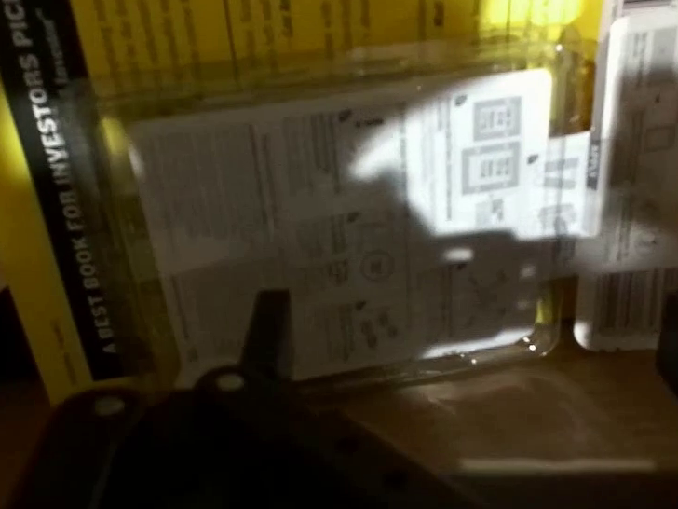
Please tell me the depth of the book at (255, 3) as seen from the camera.
7.0 in
Can you tell how far the package at (339, 221) is from the camera?
7.7 in
Depth to the spot at (198, 251), please.
7.5 in
For this image, determine the depth of the spot at (618, 263).
8.5 in
